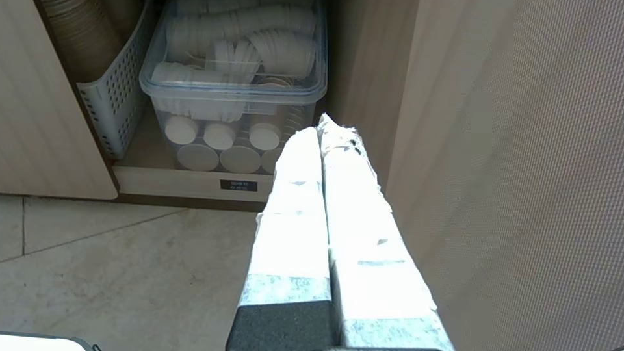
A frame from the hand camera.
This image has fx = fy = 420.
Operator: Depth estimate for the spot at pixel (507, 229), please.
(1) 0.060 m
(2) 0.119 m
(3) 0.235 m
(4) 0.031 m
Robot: (3)
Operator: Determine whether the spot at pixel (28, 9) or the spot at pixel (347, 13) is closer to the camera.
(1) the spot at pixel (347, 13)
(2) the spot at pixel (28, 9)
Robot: (2)
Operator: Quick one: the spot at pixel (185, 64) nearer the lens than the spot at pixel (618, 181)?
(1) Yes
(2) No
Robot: (2)
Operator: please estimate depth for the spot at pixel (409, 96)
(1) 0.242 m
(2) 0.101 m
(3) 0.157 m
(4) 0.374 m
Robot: (4)
